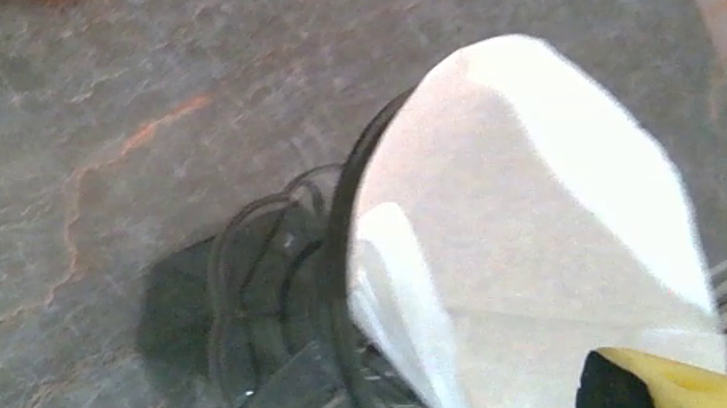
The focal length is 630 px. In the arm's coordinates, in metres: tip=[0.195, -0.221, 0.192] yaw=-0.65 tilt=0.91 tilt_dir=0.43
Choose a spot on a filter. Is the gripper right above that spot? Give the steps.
Filter: at (540, 246)
Where the gripper would land: (48, 369)
Error right in the image ≈ 0.078 m
Error up in the image ≈ 0.028 m
Image right, in the arm's axes = (cos(yaw), sin(yaw)) = (cos(-0.65), sin(-0.65)) = (0.796, -0.605)
Image up, in the arm's axes = (-sin(yaw), cos(yaw)) = (0.605, 0.796)
Move = error right * image right + error up * image up = 0.078 * (0.796, -0.605) + 0.028 * (0.605, 0.796) = (0.079, -0.025) m
Target = tip + move = (0.195, -0.221) + (0.079, -0.025) = (0.274, -0.246) m
Distance to move = sqrt(0.079^2 + (-0.025)^2) = 0.083 m
Lined up (within 0.02 m)? 0.083 >= 0.02, so no
